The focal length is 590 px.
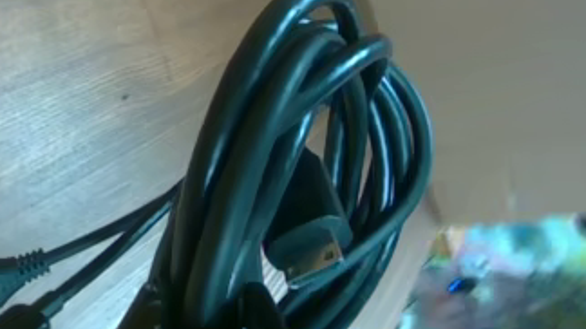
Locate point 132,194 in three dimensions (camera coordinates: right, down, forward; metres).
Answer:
(-0.117, 0.022, 0.423)

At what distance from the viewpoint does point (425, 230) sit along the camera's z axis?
3.028 ft

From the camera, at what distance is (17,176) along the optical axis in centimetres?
34.0

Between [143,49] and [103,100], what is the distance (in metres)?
0.064

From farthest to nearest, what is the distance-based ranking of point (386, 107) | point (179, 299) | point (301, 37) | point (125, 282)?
point (125, 282), point (386, 107), point (301, 37), point (179, 299)

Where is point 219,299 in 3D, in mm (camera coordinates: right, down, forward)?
(-11, 20, 89)

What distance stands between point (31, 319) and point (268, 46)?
128 mm

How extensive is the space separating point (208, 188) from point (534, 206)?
890mm

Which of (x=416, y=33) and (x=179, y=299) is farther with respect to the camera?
(x=416, y=33)

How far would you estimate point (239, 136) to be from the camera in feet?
0.316

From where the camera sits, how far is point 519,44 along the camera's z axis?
817 mm

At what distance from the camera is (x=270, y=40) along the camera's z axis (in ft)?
0.344

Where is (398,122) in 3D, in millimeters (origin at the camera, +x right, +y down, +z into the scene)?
(28, -12, 164)

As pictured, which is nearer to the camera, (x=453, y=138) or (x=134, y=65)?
(x=134, y=65)

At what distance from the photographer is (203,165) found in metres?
0.095

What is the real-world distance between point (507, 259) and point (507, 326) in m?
0.267

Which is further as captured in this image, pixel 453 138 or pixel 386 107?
pixel 453 138

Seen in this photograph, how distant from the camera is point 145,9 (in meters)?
0.458

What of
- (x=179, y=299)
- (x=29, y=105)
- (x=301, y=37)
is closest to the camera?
(x=179, y=299)

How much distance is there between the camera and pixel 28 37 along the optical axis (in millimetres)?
358

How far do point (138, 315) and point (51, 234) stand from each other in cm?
31.0

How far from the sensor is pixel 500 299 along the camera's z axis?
269.3cm

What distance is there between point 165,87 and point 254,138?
38.8 cm
